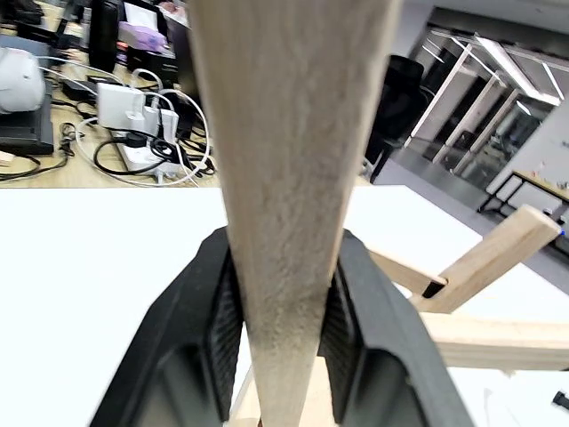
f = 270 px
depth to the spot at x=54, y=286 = 26.6 centimetres
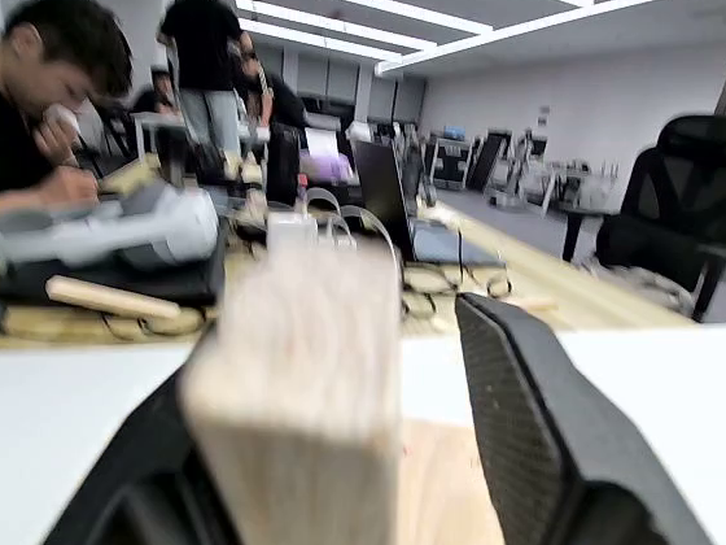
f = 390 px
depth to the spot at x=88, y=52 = 79.4 centimetres
